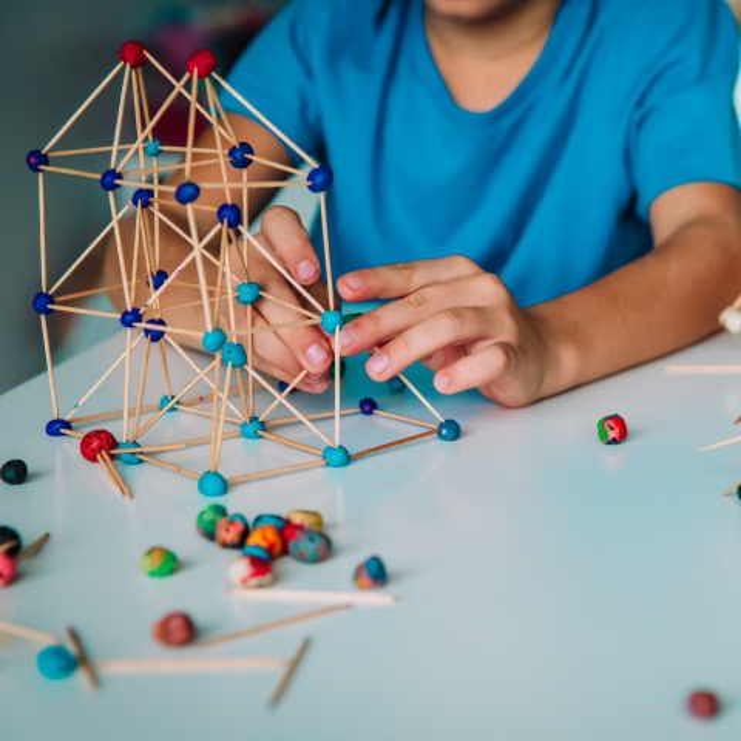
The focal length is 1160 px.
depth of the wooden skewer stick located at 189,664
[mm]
359
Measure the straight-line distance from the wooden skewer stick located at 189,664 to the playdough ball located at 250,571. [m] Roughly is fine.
0.05
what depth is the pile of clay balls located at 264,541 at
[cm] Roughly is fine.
41
